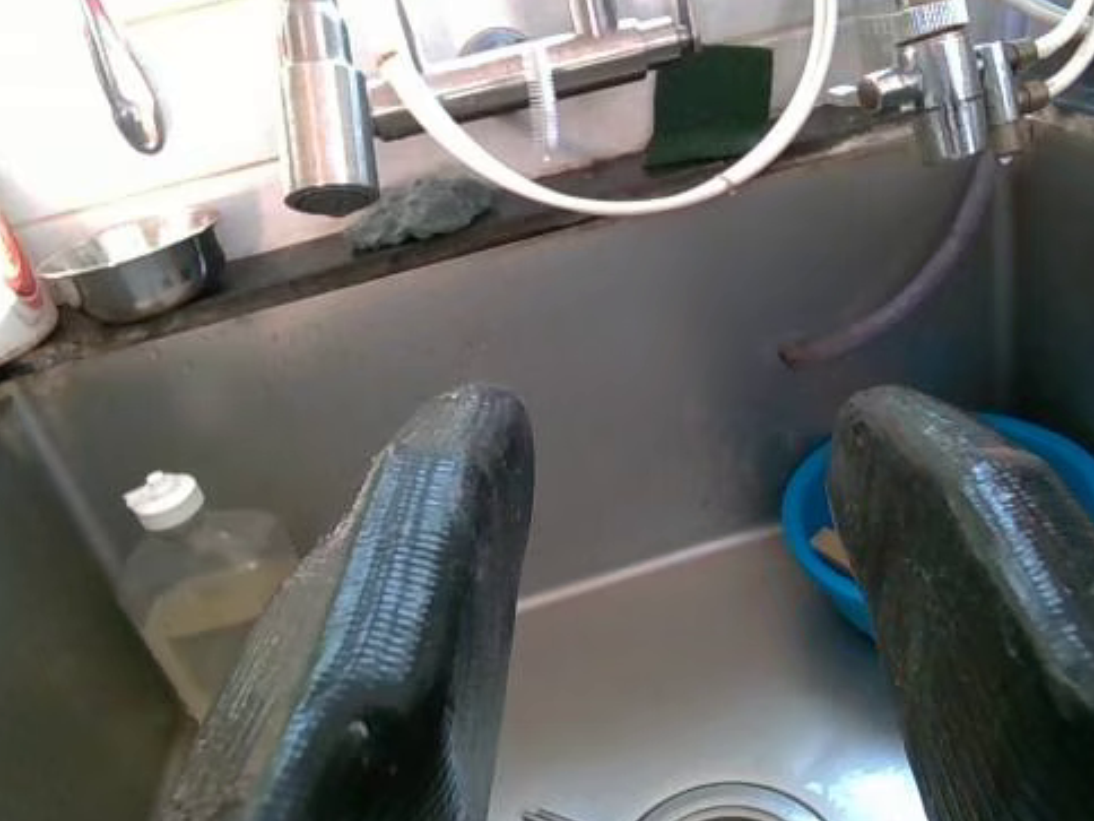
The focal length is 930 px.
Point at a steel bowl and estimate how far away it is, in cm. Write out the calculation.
Pixel: (141, 268)
Edges: (55, 291), (219, 250)
Size in the image = √((219 − 55)² + (291 − 250)²) = 169 px
Real size ≈ 7.9 cm
Distance = focal length × real size ÷ size in the image = 930 × 7.9 ÷ 169 = 43.5 cm
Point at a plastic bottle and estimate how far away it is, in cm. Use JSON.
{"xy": [200, 580], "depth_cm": 43.4}
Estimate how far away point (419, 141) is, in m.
0.457
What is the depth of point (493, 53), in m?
0.443
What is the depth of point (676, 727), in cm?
46.3
